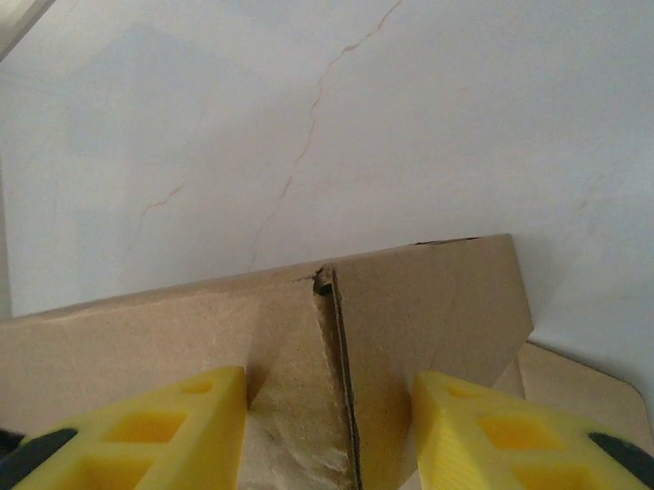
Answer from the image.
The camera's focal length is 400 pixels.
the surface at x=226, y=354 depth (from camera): 3.7 in
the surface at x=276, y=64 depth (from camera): 11.4 in
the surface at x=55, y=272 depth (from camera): 20.8 in
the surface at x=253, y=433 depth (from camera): 3.6 in
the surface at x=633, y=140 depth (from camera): 6.8 in
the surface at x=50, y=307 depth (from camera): 21.3 in
